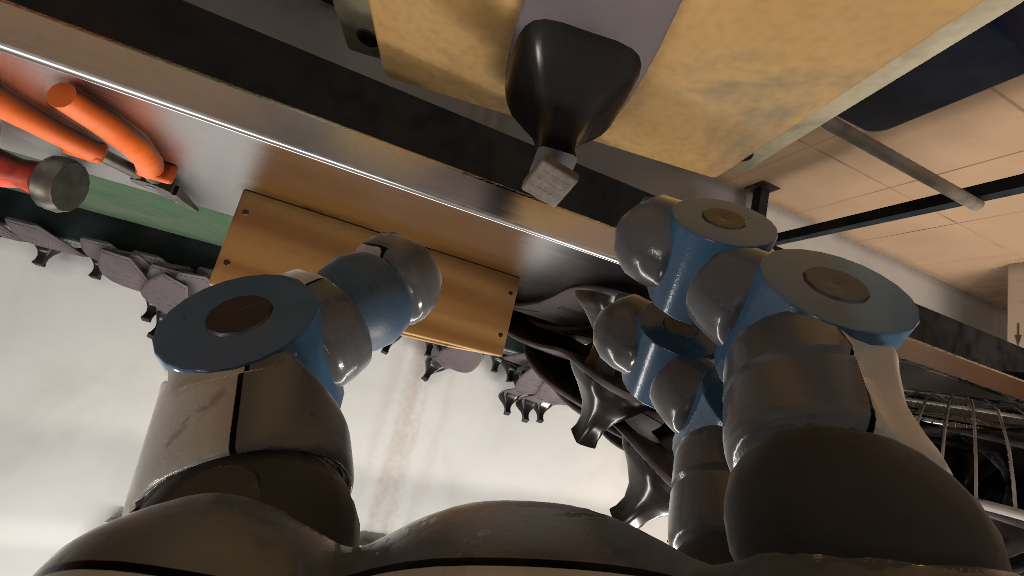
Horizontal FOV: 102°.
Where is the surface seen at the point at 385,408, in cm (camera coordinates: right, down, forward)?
(-31.9, 30.3, 105.4)

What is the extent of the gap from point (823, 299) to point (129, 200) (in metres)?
0.724

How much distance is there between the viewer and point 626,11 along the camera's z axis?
139 millimetres

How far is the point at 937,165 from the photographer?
1170 mm

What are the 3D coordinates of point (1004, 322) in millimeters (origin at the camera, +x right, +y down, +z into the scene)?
(2360, 165, 2006)

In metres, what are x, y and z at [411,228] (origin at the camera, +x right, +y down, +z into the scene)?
(-0.056, -0.033, 0.233)

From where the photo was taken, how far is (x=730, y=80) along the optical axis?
6.37 inches

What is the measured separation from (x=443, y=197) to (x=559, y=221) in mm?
55

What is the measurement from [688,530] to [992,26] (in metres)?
0.970

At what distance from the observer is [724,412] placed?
0.210 feet

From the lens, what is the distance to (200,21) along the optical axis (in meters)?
0.291

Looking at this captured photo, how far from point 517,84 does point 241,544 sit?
0.169m

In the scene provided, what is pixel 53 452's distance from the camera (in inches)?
33.10

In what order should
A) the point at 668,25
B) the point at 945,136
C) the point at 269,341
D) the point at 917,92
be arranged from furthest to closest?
the point at 945,136 → the point at 917,92 → the point at 668,25 → the point at 269,341

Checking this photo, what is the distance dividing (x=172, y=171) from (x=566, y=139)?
0.669ft

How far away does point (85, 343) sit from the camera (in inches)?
34.42

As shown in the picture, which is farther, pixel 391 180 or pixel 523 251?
pixel 523 251

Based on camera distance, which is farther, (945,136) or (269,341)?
(945,136)

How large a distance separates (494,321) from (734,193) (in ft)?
5.013

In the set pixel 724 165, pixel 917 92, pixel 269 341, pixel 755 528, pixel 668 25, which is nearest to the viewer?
pixel 755 528

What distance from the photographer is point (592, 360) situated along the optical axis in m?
0.256

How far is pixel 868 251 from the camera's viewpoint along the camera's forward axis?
173.0 cm

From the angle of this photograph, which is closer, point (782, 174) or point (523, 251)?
point (523, 251)
